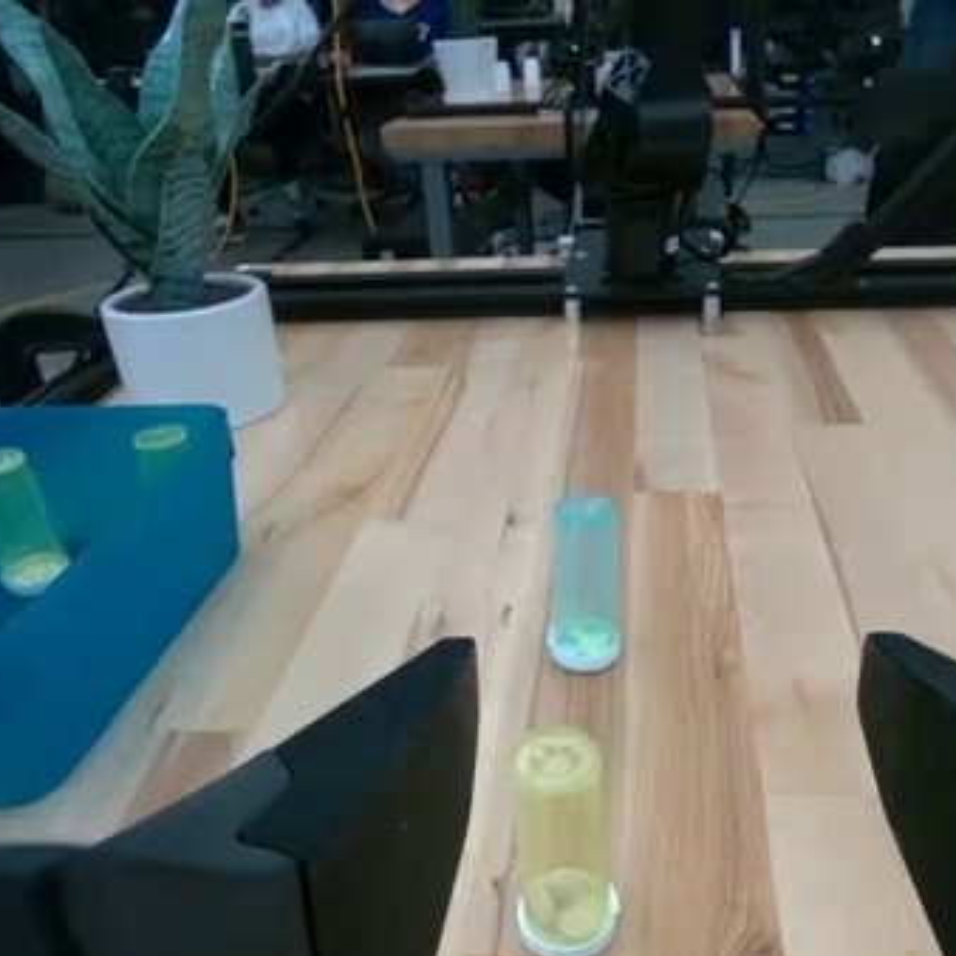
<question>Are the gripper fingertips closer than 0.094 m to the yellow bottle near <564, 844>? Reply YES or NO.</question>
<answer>NO</answer>
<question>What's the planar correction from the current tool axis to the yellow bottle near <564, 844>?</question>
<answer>left 0.018 m; down 0.097 m</answer>
